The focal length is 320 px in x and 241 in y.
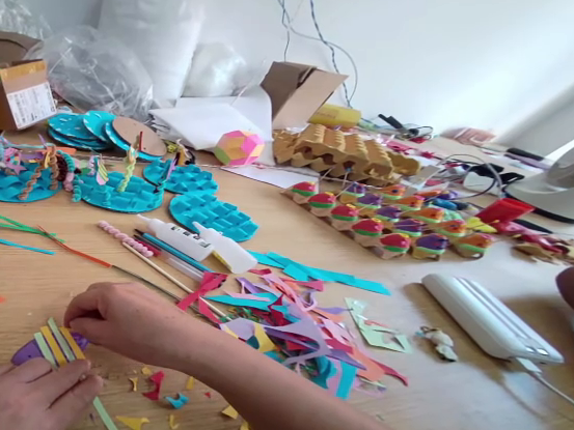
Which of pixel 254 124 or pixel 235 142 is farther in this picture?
pixel 254 124

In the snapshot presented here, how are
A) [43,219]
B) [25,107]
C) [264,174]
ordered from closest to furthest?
[43,219] < [25,107] < [264,174]

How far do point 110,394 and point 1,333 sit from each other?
11.1cm

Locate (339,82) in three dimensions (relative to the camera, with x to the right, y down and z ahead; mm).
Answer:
(131, -542, 1288)

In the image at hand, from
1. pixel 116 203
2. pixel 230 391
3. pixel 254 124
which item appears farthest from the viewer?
pixel 254 124

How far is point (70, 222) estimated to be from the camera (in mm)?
354

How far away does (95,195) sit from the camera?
1.398 ft

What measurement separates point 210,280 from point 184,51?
83.8 cm

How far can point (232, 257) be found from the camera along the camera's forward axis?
42.6cm

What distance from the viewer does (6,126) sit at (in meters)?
0.479

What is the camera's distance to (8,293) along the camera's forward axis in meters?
0.226

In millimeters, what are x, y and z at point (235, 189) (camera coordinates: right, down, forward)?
(-88, -69, 688)

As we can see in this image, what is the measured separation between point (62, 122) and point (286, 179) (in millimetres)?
504

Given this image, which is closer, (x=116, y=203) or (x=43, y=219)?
(x=43, y=219)

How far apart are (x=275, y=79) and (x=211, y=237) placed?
84.9cm

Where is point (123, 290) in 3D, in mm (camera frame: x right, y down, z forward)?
(-103, 71, 210)

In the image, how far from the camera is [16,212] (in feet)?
1.052

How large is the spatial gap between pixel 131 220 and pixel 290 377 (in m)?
0.309

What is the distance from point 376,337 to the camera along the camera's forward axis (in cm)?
44.6

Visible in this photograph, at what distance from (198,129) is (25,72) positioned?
0.397m

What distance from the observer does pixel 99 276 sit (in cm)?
30.4

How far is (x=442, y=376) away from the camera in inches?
17.51

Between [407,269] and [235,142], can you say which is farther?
[235,142]
